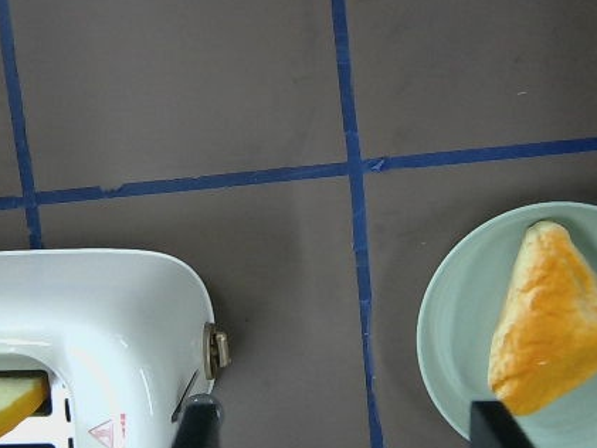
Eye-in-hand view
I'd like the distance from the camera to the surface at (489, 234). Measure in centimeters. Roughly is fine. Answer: 48 cm
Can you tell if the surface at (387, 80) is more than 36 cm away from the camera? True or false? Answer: true
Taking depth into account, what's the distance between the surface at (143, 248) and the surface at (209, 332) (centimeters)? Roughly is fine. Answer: 9 cm
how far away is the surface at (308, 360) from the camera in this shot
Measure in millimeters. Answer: 513 mm
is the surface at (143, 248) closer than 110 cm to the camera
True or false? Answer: true
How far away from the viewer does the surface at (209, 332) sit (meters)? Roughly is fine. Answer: 0.46 m
